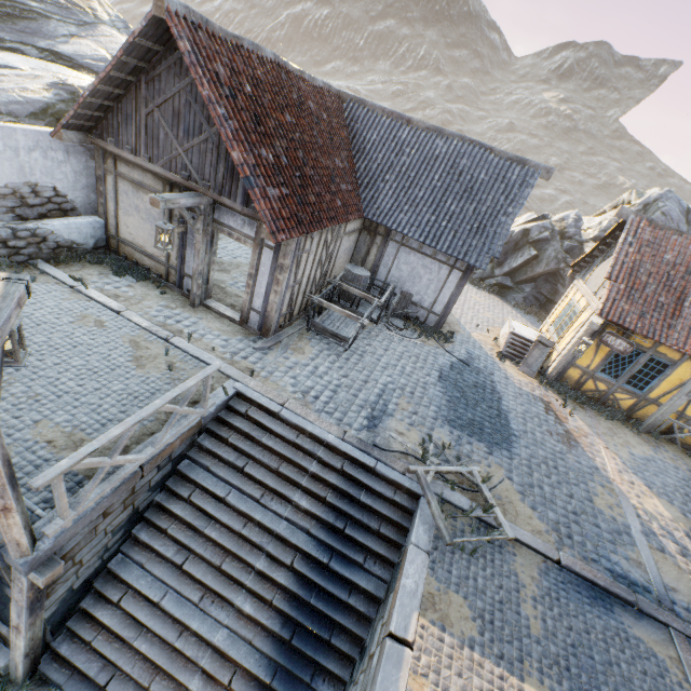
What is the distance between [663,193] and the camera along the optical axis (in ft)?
55.8

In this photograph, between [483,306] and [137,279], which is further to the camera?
[483,306]

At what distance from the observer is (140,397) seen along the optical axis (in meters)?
6.49

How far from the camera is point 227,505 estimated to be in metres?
6.64

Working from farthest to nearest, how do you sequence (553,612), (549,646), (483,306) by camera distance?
(483,306)
(553,612)
(549,646)

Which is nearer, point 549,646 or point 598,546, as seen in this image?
point 549,646

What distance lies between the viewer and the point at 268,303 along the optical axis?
8.76m

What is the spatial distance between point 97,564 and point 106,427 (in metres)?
2.28

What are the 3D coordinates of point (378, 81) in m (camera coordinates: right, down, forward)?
(6.65, -53.34, 69.81)

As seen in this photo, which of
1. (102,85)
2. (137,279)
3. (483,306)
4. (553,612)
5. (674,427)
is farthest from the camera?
(483,306)

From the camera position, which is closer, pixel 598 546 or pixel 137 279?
pixel 598 546

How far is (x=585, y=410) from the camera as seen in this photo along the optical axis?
11742 mm

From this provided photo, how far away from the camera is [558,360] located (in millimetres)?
12195

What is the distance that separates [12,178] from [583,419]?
17.0m

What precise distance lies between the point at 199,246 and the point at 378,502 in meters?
7.10

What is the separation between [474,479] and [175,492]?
6022mm

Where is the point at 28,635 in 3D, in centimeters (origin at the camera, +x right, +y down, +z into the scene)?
(-451, 412, 491)

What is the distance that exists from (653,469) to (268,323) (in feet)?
39.0

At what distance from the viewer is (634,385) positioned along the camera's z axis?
11.6 metres

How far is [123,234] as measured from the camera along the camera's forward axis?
9602mm

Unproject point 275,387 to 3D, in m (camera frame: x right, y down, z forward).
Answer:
(-1.59, 0.95, 7.88)

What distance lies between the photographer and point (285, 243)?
788 centimetres

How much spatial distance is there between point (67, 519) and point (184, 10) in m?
8.40
